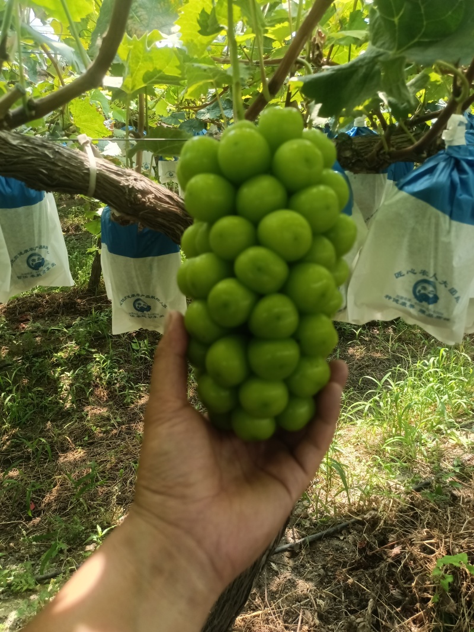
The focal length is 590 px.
**Question:** How wide is the green grape bunch where the fingers would close on it? Spell it out.
**Answer:** ten centimetres

**Question:** Can you tell how far the green grape bunch is from the camera? Spell it out.
**Answer:** thirty-five centimetres

**Question:** The green grape bunch — real length? Spell it out.
**Answer:** twenty centimetres

**Question:** how far away is the white plastic tie seen at <92, 162> from the camera in this shot
Spell it out.
**Answer:** sixty-one centimetres

